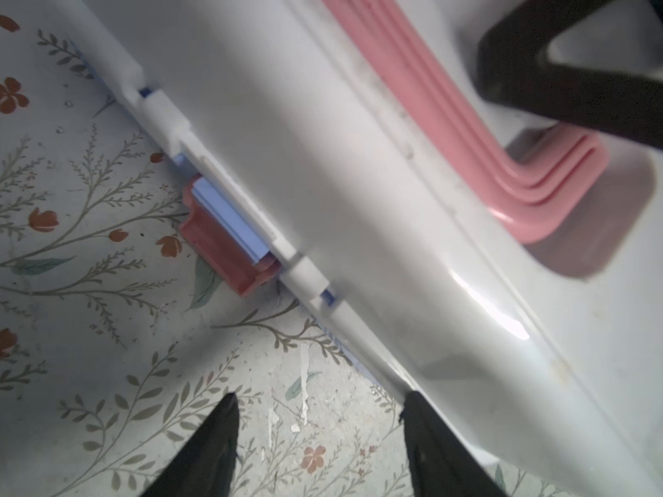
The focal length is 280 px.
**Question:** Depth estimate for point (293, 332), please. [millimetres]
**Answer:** 166 millimetres

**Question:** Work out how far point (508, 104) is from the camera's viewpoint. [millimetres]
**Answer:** 72 millimetres

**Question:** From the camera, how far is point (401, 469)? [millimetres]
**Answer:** 179 millimetres

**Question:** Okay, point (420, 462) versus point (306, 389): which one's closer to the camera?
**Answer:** point (420, 462)

